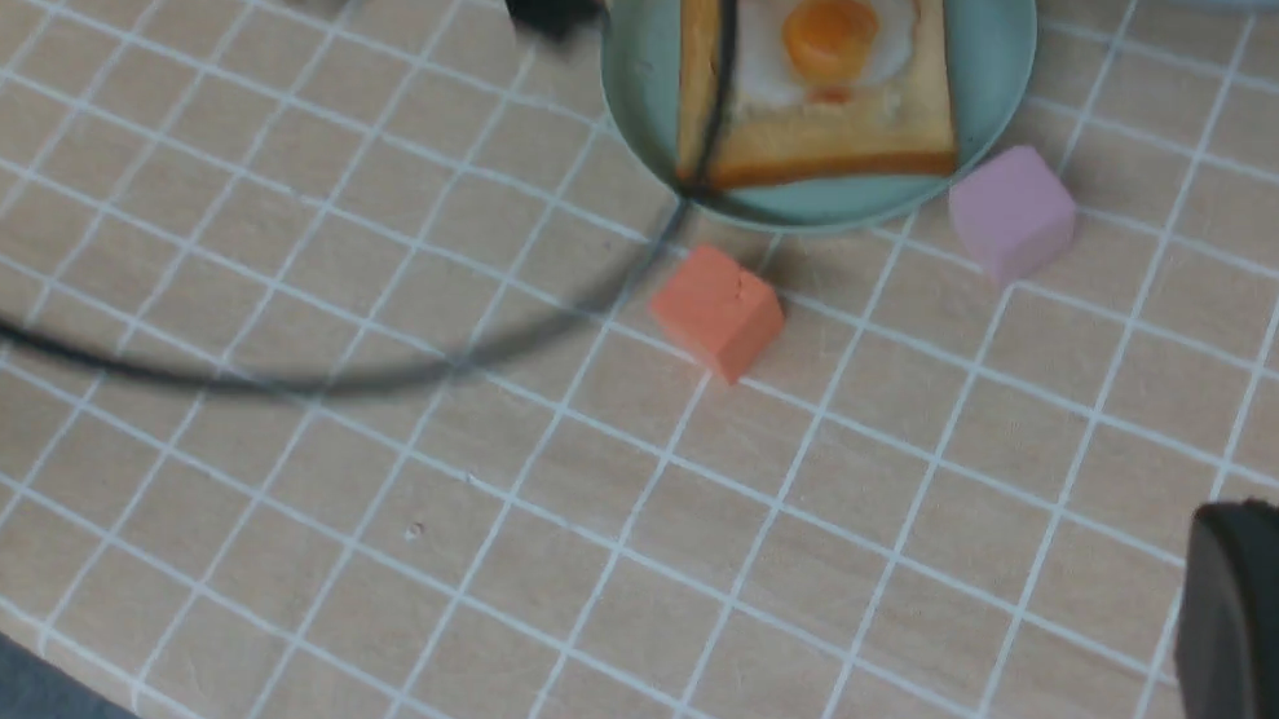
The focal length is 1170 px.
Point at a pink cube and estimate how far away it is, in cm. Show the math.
Position in the image: (1010, 210)
Endpoints: (980, 165), (1046, 264)
Span in pixels = sqrt((1046 - 980)^2 + (264 - 165)^2) = 119 px
Physical span: about 4.7 cm
Depth = focal length * physical span / span in pixels = 1170 * 4.7 / 119 = 46.2 cm
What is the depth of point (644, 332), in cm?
47.6
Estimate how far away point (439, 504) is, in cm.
45.8
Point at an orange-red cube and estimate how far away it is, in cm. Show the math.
Position in the image: (719, 309)
Endpoints: (674, 273), (764, 349)
Span in pixels = sqrt((764 - 674)^2 + (349 - 273)^2) = 118 px
Physical span: about 4.6 cm
Depth = focal length * physical span / span in pixels = 1170 * 4.6 / 118 = 45.6 cm
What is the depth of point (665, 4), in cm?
52.9
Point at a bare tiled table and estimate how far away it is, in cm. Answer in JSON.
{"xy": [982, 444], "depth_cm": 44.1}
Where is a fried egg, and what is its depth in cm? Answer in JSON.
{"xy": [827, 36], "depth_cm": 48.6}
